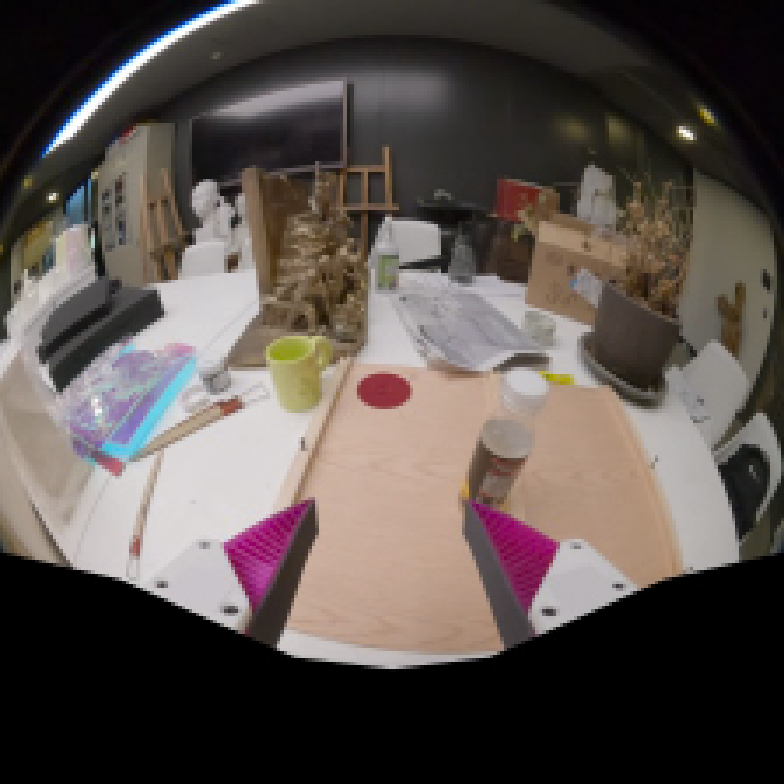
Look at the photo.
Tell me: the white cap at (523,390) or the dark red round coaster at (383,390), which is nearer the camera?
The white cap.
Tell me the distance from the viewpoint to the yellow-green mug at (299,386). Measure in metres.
Roughly 0.463 m.
